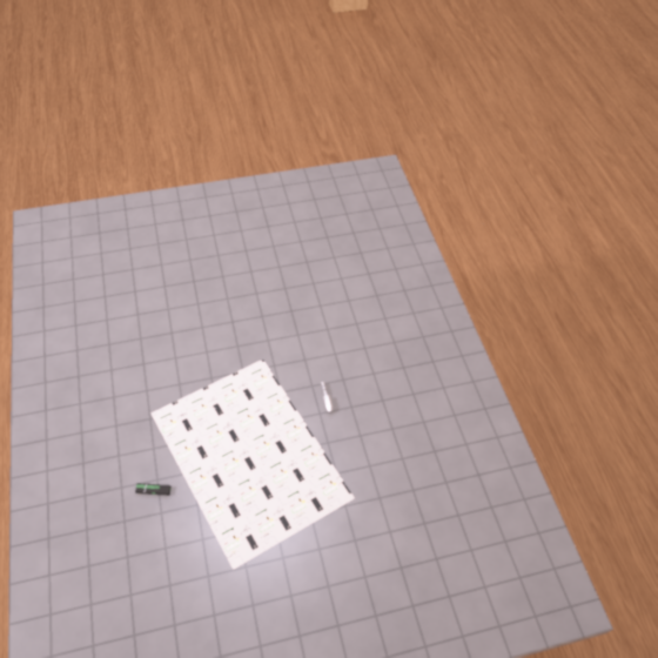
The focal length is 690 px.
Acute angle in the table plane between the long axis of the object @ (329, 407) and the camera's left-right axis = 77 degrees
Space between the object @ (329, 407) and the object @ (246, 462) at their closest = 1.6 inches
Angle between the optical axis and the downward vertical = 35 degrees
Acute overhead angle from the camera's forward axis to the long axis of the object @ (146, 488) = 90 degrees
